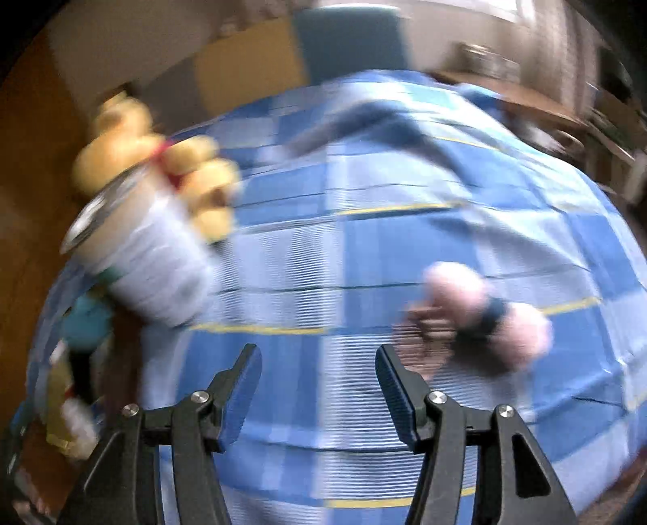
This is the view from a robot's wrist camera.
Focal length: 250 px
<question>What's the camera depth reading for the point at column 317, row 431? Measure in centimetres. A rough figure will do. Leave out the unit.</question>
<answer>17</answer>
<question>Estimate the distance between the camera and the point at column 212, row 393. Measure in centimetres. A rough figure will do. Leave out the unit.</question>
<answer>8</answer>
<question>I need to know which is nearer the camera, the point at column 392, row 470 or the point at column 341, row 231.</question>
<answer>point at column 392, row 470</answer>
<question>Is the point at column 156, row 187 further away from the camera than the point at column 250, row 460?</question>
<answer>yep</answer>
